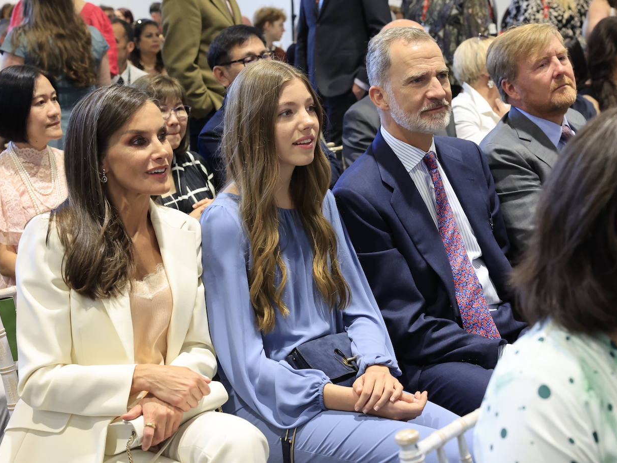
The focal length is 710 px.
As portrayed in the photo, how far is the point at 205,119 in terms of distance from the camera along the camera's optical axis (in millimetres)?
4402

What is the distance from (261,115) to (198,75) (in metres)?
2.22

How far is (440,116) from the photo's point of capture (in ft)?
8.78

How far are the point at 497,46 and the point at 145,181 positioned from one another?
186cm

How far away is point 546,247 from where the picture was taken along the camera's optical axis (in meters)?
1.08

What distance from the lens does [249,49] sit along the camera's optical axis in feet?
12.6

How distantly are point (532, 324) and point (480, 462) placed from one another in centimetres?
24

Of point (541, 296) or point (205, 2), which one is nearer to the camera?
point (541, 296)

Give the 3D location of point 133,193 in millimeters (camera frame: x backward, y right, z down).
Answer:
(-2106, -518, -113)

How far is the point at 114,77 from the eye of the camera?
15.4ft

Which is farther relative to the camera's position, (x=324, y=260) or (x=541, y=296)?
(x=324, y=260)

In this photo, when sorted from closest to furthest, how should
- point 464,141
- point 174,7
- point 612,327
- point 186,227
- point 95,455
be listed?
1. point 612,327
2. point 95,455
3. point 186,227
4. point 464,141
5. point 174,7

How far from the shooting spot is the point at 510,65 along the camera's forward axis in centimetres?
309

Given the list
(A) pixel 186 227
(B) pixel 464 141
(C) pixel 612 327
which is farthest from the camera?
(B) pixel 464 141

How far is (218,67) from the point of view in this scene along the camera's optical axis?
391 cm

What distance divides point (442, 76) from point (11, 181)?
176cm

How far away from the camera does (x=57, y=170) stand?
3017 millimetres

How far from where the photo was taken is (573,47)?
487 cm

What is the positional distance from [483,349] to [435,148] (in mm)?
833

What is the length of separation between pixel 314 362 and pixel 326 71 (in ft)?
9.93

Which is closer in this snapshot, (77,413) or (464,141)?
(77,413)

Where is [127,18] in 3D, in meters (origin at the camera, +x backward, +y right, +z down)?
(-8.77, -2.22, -2.61)

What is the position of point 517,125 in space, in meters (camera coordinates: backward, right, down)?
(-3.02, 0.89, -0.45)
